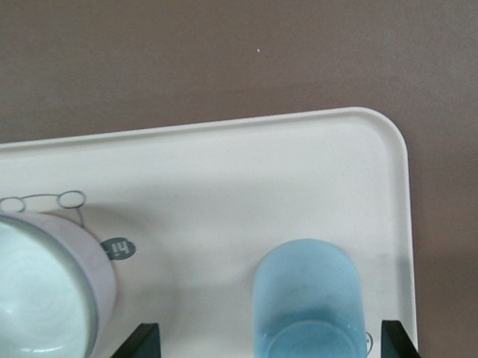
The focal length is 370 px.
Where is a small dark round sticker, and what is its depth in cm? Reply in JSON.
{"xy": [119, 248], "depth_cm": 25.4}
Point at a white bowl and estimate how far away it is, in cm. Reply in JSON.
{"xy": [39, 291], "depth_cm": 24.1}
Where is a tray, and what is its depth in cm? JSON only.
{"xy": [225, 164], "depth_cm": 24.7}
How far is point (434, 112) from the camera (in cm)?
24.5
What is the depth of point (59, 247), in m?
0.203
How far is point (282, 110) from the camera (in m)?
0.244
